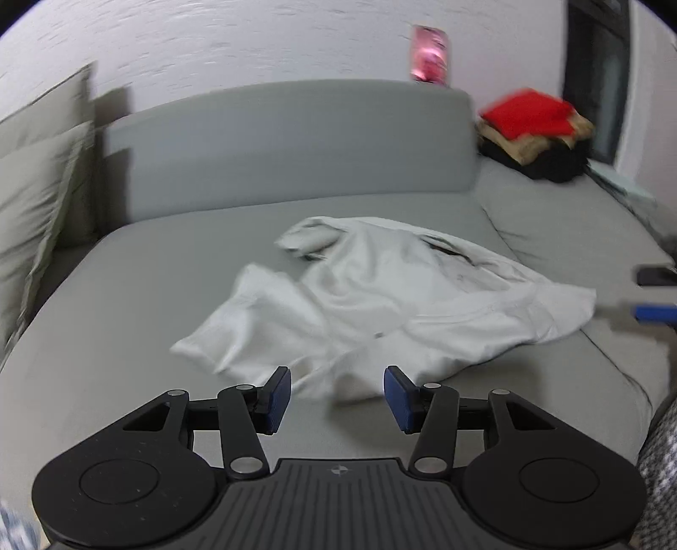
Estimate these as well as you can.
1. From where this photo was taken, how far away is the curved backrest seen at (296, 140)? Measure in mm.
571
2. Which is nearer in depth, the point at (457, 121) or the grey sofa seat seen at (148, 296)?
grey sofa seat seen at (148, 296)
3. In this image, is the point at (311, 275) over 800 millimeters away from the camera?
nope
